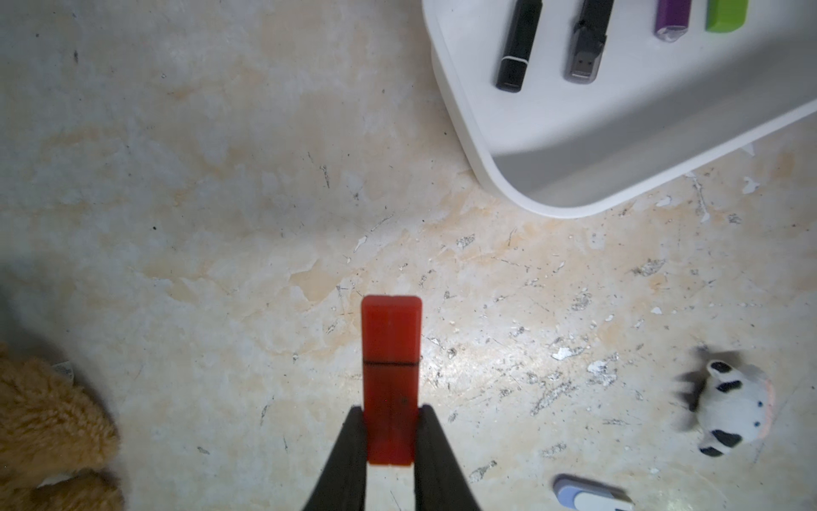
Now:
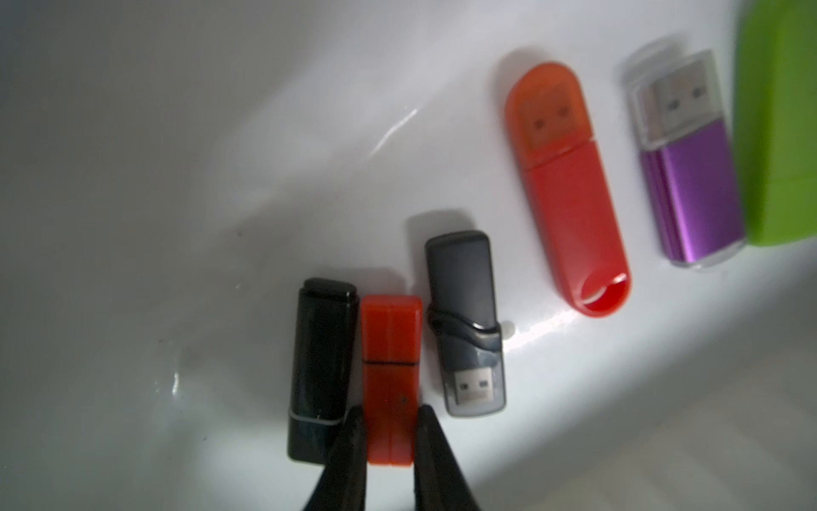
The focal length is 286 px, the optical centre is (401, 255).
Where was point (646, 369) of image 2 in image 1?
[662, 90]
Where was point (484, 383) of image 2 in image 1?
[590, 63]
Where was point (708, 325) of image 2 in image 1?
[693, 72]
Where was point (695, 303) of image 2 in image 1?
[688, 59]
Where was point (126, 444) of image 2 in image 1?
[400, 73]
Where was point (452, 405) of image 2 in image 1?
[571, 70]
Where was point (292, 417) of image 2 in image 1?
[502, 58]
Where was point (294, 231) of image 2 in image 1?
out of view
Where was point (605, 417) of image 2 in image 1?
[639, 113]
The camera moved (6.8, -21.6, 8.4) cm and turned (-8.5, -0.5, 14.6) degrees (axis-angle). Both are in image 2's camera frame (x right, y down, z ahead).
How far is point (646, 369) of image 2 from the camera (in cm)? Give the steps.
Same point in image 1: (662, 90)
Lens distortion: small, but non-square pixels can throw off triangulation
Estimated depth ≈ 9.4 cm
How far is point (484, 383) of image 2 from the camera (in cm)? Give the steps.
Same point in image 1: (590, 63)
Lens distortion: small, but non-square pixels can throw off triangulation
Estimated depth ≈ 8.5 cm
